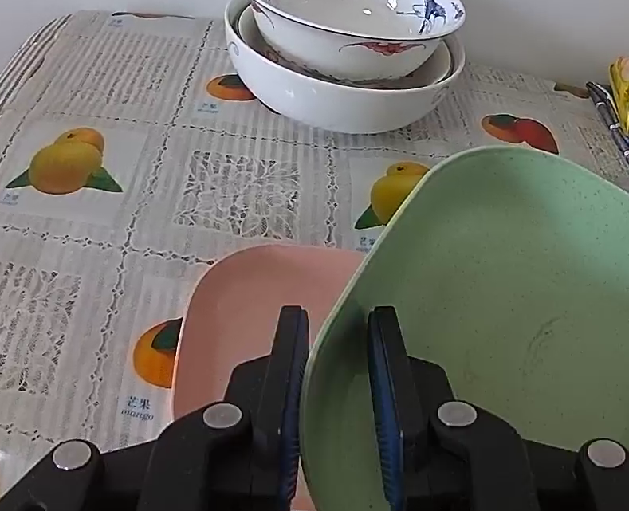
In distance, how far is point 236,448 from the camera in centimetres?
7.9

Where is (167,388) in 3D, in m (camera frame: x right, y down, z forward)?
(-0.076, 0.070, 0.241)

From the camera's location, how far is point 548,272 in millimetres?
154

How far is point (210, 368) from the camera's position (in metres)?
0.238

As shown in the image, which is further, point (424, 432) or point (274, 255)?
point (274, 255)

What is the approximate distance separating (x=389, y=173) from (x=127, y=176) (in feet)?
0.608

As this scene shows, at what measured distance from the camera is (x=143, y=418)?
22.9 centimetres

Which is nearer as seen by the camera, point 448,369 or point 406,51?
point 448,369

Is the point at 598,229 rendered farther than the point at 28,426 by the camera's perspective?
No

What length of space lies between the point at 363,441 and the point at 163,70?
373 millimetres

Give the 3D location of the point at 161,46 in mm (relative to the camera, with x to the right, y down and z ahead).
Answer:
(-146, -192, 415)

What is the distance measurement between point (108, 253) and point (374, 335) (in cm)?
21.9

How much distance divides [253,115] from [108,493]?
340 millimetres

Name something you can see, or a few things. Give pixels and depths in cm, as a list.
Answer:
- top bowl [353, 1]: 41.1 cm
- plain pink plate [257, 290]: 26.6 cm
- tablecloth [64, 249]: 27.5 cm

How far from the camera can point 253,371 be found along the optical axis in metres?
0.099

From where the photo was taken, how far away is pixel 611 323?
0.147m

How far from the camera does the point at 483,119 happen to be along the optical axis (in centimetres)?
42.3

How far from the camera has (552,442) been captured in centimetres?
12.9
